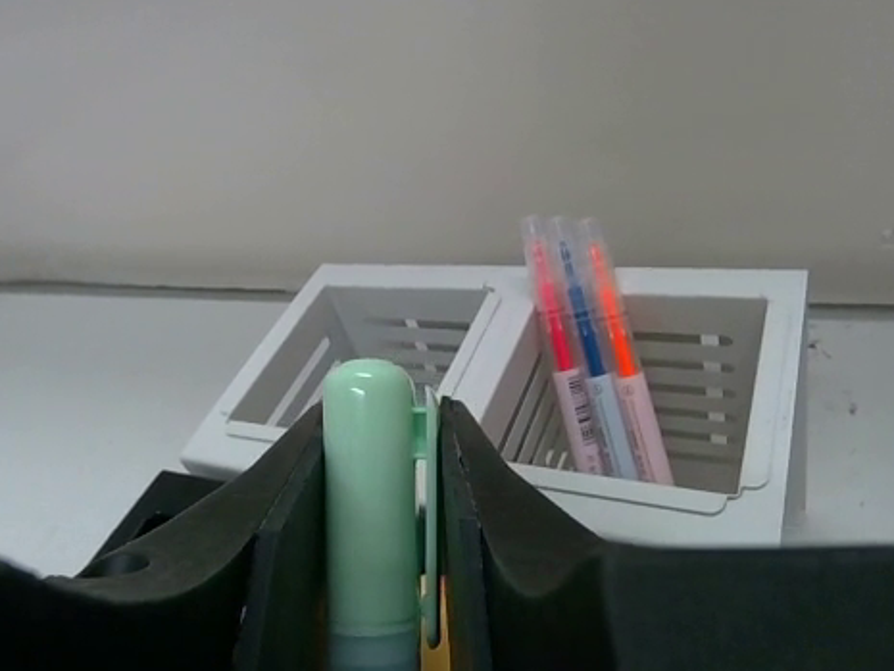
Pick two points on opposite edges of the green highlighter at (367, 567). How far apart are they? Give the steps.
Physical size ≈ 1.4 cm
Edge pixels: (327, 567), (418, 567)
Apparent size = 418 - 327 = 91 px
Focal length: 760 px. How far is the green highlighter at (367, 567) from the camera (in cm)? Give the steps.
Distance from the camera = focal length × physical size / apparent size = 760 × 1.4 / 91 = 11.7 cm
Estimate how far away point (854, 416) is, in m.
0.346
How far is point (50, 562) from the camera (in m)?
0.425
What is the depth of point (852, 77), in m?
0.338
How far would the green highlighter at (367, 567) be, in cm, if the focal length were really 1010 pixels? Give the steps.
Distance from the camera = focal length × physical size / apparent size = 1010 × 1.4 / 91 = 15.5 cm
